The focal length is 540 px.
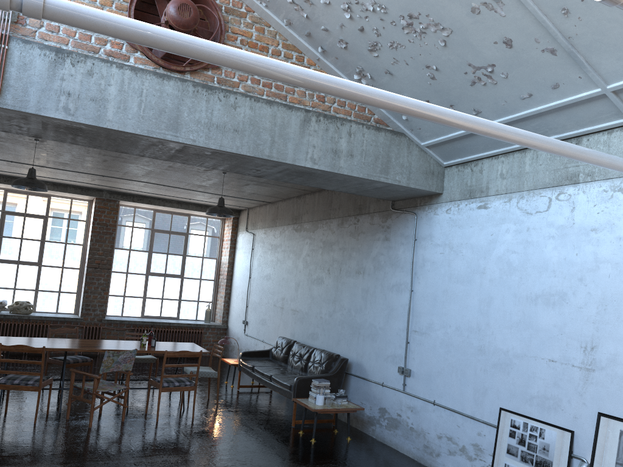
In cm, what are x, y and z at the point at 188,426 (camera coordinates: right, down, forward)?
(-169, 267, 744)

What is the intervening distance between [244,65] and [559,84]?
11.5 ft

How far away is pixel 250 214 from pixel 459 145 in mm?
7912

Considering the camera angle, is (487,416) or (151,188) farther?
(151,188)

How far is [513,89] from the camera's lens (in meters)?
5.18

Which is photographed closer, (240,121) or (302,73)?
(302,73)

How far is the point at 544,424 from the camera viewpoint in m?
5.22

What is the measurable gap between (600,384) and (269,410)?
5394mm

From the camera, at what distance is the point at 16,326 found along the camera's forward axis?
11.9 m

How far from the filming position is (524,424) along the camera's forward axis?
542cm

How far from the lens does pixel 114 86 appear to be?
526 cm

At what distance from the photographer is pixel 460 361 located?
20.9ft

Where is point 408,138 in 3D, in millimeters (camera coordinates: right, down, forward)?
(1223, -1200, 6799)

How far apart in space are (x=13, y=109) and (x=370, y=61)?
3.56 m

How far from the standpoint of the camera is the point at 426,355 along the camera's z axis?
22.7 ft

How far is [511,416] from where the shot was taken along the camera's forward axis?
18.3 feet

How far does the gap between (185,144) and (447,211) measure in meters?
3.37

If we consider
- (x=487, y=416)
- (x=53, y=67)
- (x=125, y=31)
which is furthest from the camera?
(x=487, y=416)

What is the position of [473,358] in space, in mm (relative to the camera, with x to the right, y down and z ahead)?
(1850, 1432, 6181)

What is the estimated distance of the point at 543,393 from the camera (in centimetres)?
528

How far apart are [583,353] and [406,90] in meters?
3.24

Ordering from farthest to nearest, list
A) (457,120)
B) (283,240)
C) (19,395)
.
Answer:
(283,240), (19,395), (457,120)

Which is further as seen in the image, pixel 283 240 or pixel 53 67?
pixel 283 240
